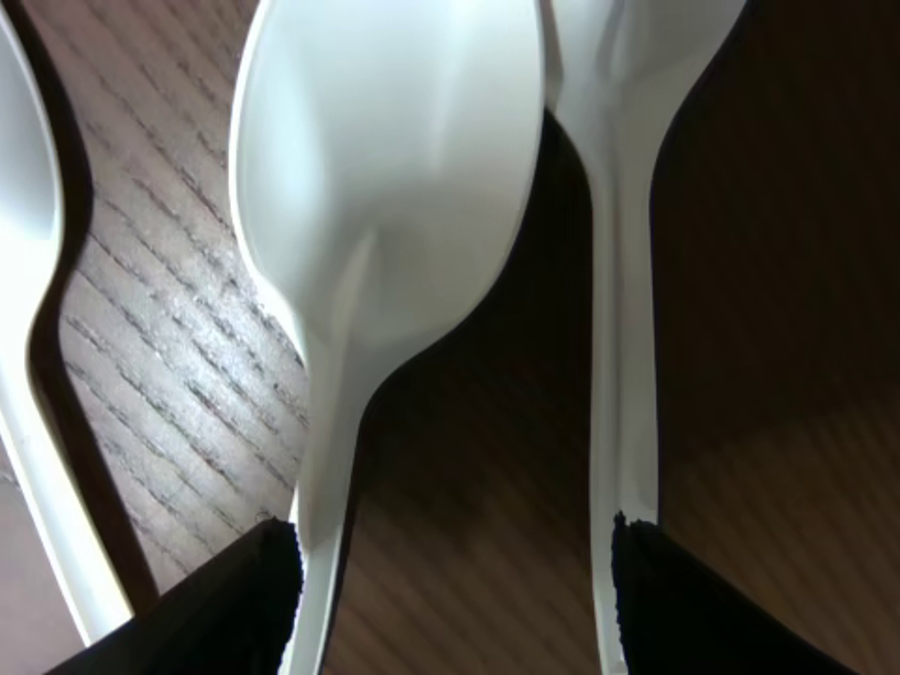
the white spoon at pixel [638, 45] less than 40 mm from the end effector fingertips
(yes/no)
no
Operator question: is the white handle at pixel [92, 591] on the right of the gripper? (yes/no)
no
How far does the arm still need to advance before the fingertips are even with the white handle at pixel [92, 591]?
1.1 cm
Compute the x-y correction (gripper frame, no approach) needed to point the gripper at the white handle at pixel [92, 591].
6.7 cm to the left and 2.1 cm down
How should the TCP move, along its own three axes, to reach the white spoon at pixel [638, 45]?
2.6 cm to the right, 7.2 cm up and 1.8 cm forward
